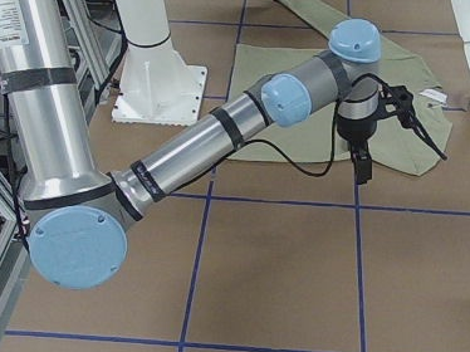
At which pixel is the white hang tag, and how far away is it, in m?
(429, 93), 1.484 m
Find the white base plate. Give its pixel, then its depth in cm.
(157, 87), 138.1 cm
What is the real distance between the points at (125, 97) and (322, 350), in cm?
97.8
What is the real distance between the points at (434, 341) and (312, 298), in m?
0.284
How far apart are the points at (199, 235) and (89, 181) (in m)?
0.589
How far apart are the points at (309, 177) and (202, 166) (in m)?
0.547
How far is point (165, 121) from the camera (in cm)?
140.3
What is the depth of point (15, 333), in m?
1.033
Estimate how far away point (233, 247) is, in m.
1.161
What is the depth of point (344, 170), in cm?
130.8
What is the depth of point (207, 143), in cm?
77.9
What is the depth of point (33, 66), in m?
0.560
